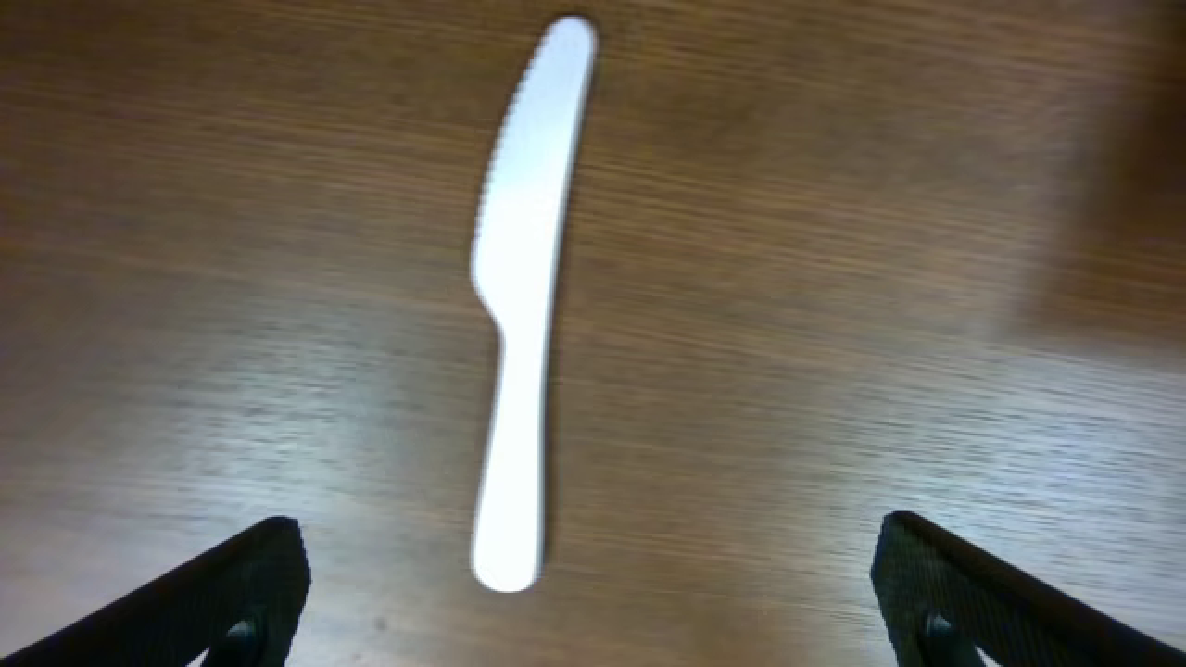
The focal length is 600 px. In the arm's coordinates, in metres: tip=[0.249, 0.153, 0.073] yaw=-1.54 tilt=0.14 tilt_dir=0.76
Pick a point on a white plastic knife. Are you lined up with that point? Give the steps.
White plastic knife: pixel (521, 212)
Where the gripper would land: (619, 351)
Error right in the image ≈ -0.027 m
Error up in the image ≈ 0.040 m
Image right, in the arm's axes = (cos(yaw), sin(yaw)) = (cos(-1.54), sin(-1.54)) = (0.031, -1.000)
Image up, in the arm's axes = (-sin(yaw), cos(yaw)) = (1.000, 0.031)
Move = error right × image right + error up × image up = -0.027 × (0.031, -1.000) + 0.040 × (1.000, 0.031) = (0.039, 0.028) m
Goal = tip + move = (0.249, 0.153) + (0.039, 0.028) = (0.288, 0.181) m
Length of the move = √(0.039² + 0.028²) = 0.048 m
Lined up (within 0.02 m)? 0.048 ≥ 0.02, so no
